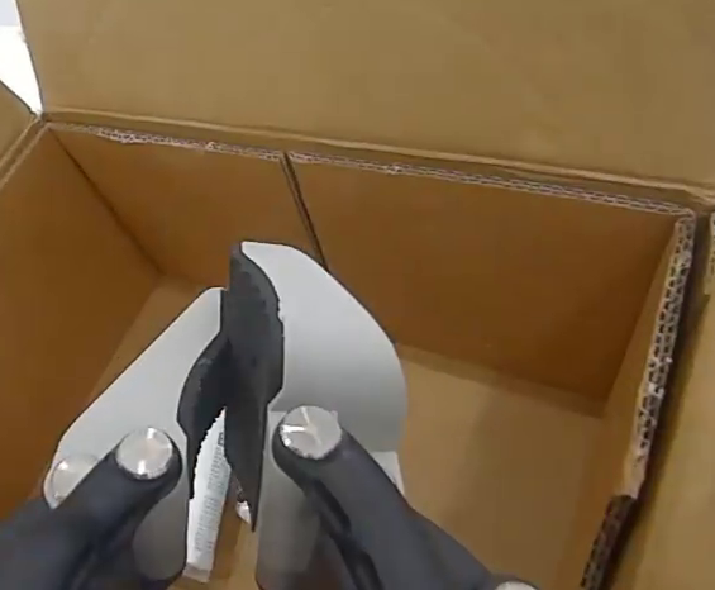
Input: Estimate the distance between the camera and the white bottle near column 206, row 522. A rough figure will do.
Output: 31 cm
Input: What's the z-distance of the spot at column 344, row 75 from the camera? A rough figure will do.
Output: 22 cm
Input: The spot at column 508, row 409 vs the spot at column 196, row 274: is the first one nearer the camera? Answer yes or no.
Output: yes
Input: What's the distance from my viewpoint to the spot at column 525, row 34? A rough figure will do.
Output: 20 cm
Input: How far from the camera would you say the spot at column 438, row 451 is? A rough figure will do.
Output: 33 cm
Input: How far is the spot at column 84, row 251 from where the picture was taken? A rough figure will do.
Output: 34 cm
Input: Measure how far the spot at column 508, row 409 and the white bottle near column 206, row 522 are from each other. A rough figure will do.
Output: 17 cm
Input: Roughly how far is the spot at column 438, row 451 from the spot at column 196, row 274 in the actual scene? A rough figure will do.
Output: 18 cm
